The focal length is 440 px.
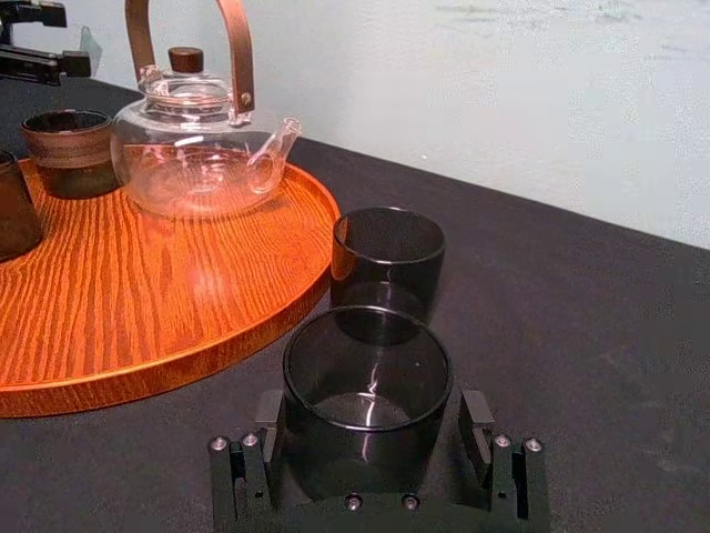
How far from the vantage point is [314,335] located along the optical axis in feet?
0.64

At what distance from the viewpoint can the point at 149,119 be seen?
332 millimetres

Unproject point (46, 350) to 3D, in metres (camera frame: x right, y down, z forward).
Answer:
(-0.169, 0.042, 0.234)

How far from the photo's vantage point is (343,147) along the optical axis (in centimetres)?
55.4

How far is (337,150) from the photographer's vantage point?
542 millimetres

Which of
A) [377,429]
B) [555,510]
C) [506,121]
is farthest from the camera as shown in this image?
[506,121]

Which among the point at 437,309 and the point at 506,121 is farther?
the point at 506,121

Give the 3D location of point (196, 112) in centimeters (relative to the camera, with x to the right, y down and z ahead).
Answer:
(-12.1, -12.2, 32.9)

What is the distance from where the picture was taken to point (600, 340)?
273 mm

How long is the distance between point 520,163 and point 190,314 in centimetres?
35.4

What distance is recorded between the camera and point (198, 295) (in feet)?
0.93

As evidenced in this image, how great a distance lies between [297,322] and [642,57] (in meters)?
0.35

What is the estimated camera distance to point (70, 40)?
2.501 feet

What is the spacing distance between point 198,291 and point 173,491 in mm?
135

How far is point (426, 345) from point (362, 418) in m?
0.04

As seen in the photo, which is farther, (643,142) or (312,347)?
(643,142)

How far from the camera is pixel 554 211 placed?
428 millimetres

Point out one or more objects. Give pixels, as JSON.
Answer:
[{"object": "glass", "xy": [366, 383]}]
